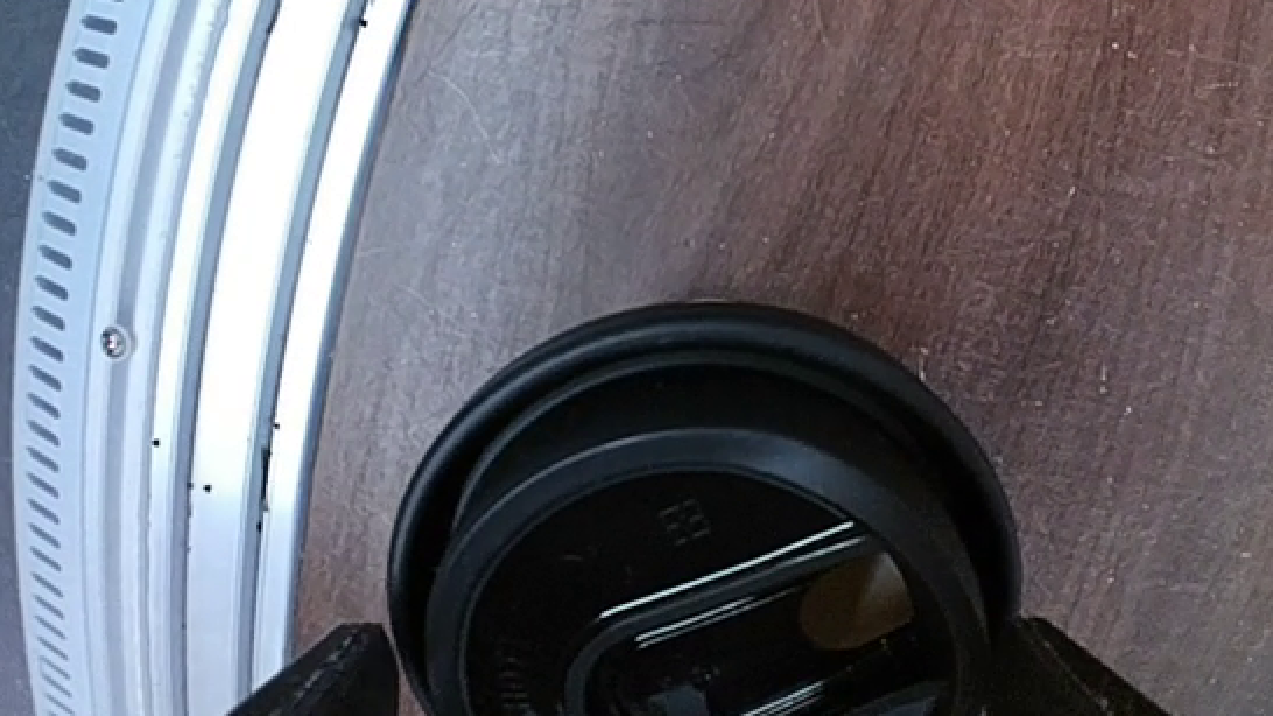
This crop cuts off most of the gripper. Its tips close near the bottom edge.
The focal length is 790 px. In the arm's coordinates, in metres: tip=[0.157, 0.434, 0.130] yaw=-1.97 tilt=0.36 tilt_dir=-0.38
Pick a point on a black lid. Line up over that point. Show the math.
Black lid: at (705, 572)
Spot straight below the gripper: (691, 681)
Gap right in the picture ≈ 0.002 m
Gap up in the picture ≈ 0.018 m
Picture right, in the arm's axes = (cos(yaw), sin(yaw)) = (cos(-1.97), sin(-1.97)) = (-0.389, -0.921)
Picture up, in the arm's axes = (-sin(yaw), cos(yaw)) = (0.921, -0.389)
Move = gap right × picture right + gap up × picture up = 0.002 × (-0.389, -0.921) + 0.018 × (0.921, -0.389) = (0.016, -0.009) m
New position = tip + move = (0.157, 0.434) + (0.016, -0.009) = (0.173, 0.425) m
Length of the move = √(0.016² + (-0.009)²) = 0.018 m
Already lined up (within 0.02 m)? 0.018 < 0.02, so yes
